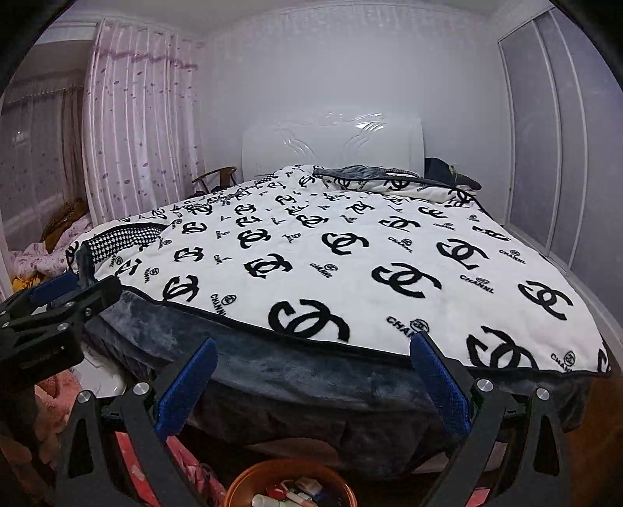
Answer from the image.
Pixel (339, 183) sits 1.133 meters from the camera.
The range from the camera to pixel (448, 302) is 0.314 meters.
Between pixel (283, 198) and pixel (469, 160), the lens is nearest to pixel (283, 198).
Measured point to point, pixel (222, 305) and pixel (448, 302) are 0.351 meters apart.
From the viewpoint of this photo, pixel (287, 122) is 2.039 meters away.
Between pixel (366, 193) and pixel (222, 305), the nearer to the camera turns out to be pixel (222, 305).
